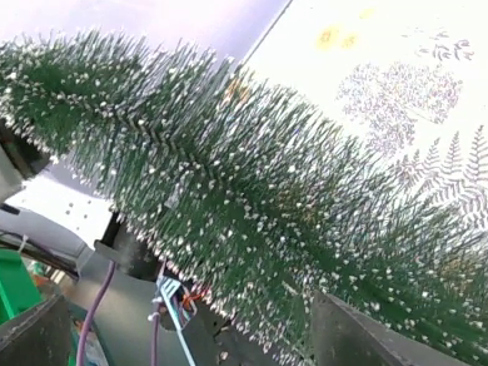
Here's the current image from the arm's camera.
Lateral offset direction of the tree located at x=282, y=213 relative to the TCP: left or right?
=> Right
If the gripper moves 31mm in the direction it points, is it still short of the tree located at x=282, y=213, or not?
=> Yes
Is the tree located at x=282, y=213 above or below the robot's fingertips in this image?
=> Above
